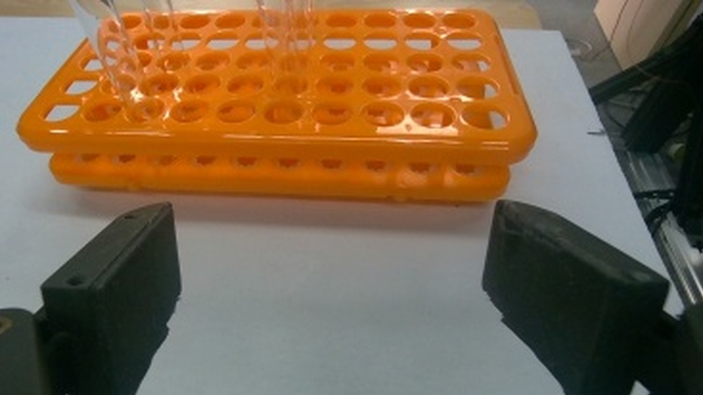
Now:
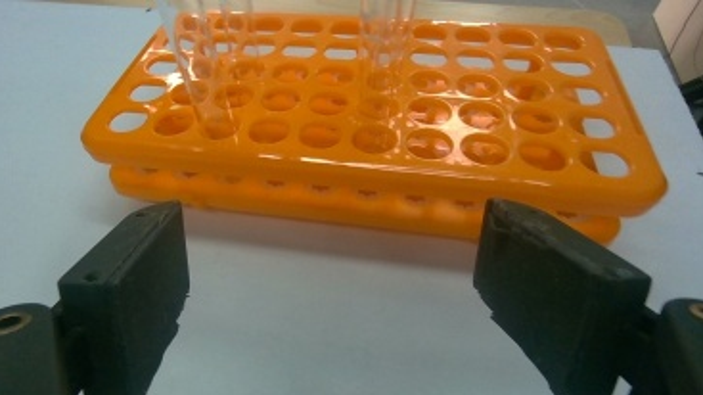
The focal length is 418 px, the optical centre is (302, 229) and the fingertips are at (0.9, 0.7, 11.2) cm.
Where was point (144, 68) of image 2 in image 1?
[78, 65]
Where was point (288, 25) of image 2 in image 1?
[213, 22]
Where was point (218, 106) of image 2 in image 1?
[144, 94]
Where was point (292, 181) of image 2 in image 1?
[215, 155]
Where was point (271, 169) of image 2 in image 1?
[194, 146]
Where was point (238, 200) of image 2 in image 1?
[170, 179]
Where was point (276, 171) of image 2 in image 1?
[200, 147]
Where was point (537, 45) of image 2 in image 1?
[436, 25]
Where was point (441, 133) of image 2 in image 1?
[345, 103]
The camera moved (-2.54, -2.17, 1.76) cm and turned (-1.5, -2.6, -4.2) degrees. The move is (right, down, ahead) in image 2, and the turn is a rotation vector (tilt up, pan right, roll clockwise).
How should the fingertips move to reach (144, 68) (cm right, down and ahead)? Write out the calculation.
Same point in image 1: (78, 65)
Lens distortion: small
Without the rotation = (78, 65) rotated by (1.5, 2.6, 4.2) degrees = (112, 41)
Disparity in x = 112 - 144 = -32 px
Pixels from centre = 112 - 302 = -190 px
Depth = (focal length * move right - pixels from centre * move ahead) / disparity = (418 * (-2.54) - (-190) * 1.76) / (-32) = (-1061.72 - (-334.4)) / (-32) = -727.32 / (-32) = 22.7 cm
Right of the camera ~ -8.6 cm
Down from the camera ~ -8.9 cm
Offset = (right, down, depth) - fingertips = (-8.6, -8.9, 22.7) - (0.9, 0.7, 11.2) = (-9.5, -9.6, 11.5) cm
If I closed now, would that point be between the fingertips? no
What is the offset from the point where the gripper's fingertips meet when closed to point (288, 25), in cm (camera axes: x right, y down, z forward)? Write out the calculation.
Same point in image 1: (213, 22)
Lens distortion: small
Without the rotation = (213, 22) rotated by (1.5, 2.6, 4.2) degrees = (247, 5)
Disparity in x = 247 - 288 = -41 px
Pixels from centre = 247 - 302 = -55 px
Depth = (focal length * move right - pixels from centre * move ahead) / disparity = (418 * (-2.54) - (-55) * 1.76) / (-41) = (-1061.72 - (-96.8)) / (-41) = -964.92 / (-41) = 23.5 cm
Right of the camera = (x - centre x) * depth / focal length = (288 - 302) * 23.5 / 418 = -0.8 cm
Down from the camera = (y - centre y) * depth / focal length = (25 - 229) * 23.5 / 418 = -11.5 cm
Offset = (right, down, depth) - fingertips = (-0.8, -11.5, 23.5) - (0.9, 0.7, 11.2) = (-1.7, -12.2, 12.3) cm
If I closed now, would that point be between the fingertips? no
